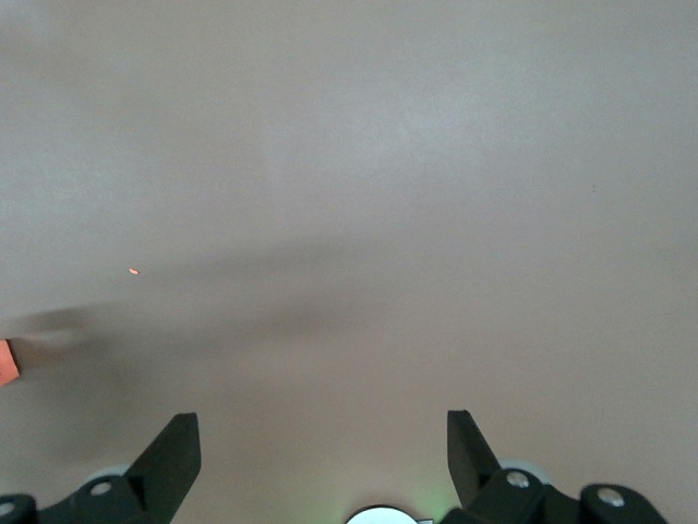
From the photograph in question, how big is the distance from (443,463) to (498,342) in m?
0.235

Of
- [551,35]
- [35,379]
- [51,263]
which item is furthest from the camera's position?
[35,379]

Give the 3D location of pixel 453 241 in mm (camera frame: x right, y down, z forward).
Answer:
(153, -33, 637)

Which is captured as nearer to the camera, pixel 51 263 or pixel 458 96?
pixel 458 96

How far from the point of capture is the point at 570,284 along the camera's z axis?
2.123 ft

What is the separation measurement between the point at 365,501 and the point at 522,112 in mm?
683

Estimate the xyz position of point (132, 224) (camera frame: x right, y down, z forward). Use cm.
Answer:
(-33.4, -6.0, 64.0)

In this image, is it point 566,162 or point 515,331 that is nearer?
point 566,162

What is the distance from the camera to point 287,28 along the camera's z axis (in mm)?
577

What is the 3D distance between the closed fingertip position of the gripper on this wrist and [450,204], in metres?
0.509

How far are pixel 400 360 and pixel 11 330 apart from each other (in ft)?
2.078

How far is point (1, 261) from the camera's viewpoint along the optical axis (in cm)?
65.5

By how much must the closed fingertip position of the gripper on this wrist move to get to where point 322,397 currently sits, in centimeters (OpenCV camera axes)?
(-3.8, 16.2, 53.2)

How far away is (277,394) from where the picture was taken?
697 millimetres

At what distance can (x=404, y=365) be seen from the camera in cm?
68.1

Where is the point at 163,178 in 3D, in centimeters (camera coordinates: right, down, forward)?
(-28.1, -12.7, 62.5)

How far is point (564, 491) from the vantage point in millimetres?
725

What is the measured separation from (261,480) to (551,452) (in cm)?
50.1

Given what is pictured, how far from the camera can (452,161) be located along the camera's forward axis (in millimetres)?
611

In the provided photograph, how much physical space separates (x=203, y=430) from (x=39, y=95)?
0.572 meters

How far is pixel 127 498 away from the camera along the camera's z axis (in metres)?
0.099

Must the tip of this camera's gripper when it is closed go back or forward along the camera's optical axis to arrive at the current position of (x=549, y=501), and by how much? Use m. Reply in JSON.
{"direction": "back", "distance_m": 0.064}

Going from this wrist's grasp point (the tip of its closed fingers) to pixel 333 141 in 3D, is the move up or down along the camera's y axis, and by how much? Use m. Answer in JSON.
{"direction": "up", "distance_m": 0.236}

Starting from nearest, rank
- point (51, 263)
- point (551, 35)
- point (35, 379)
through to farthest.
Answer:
point (551, 35)
point (51, 263)
point (35, 379)

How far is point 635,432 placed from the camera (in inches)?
27.52

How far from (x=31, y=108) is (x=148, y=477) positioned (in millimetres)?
700
